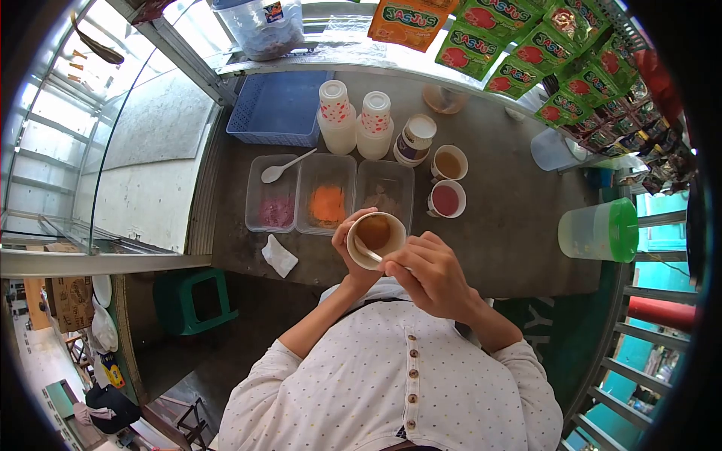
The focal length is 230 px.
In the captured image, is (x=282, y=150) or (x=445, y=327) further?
(x=282, y=150)

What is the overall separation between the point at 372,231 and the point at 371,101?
0.694ft

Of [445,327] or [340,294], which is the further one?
[340,294]

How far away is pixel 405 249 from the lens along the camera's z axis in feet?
0.724

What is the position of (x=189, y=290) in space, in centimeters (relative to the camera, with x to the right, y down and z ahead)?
(-79.4, 28.5, 90.2)

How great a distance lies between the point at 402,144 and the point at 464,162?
0.438 ft

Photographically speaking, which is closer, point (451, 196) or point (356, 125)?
point (356, 125)

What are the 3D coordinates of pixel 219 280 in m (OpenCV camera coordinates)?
(-0.772, 0.280, 1.173)

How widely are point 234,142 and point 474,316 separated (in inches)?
24.36

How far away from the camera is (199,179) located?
41.5cm

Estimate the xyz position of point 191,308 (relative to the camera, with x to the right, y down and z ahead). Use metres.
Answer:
(-0.797, 0.378, 0.905)

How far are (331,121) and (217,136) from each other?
28.8 centimetres

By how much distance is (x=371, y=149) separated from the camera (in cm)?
46.1

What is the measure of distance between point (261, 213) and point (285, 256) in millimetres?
114

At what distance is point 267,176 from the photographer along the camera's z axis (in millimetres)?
496

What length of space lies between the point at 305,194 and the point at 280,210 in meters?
0.067

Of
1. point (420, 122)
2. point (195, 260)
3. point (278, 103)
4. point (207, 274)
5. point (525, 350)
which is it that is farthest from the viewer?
point (207, 274)

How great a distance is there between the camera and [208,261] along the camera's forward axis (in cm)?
48.1

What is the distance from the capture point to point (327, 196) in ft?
1.651

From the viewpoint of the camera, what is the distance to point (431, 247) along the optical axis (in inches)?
8.97

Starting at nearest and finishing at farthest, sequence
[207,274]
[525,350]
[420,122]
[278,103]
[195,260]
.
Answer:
[525,350] → [420,122] → [195,260] → [278,103] → [207,274]

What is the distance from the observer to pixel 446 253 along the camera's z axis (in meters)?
0.220

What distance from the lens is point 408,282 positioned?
221 millimetres
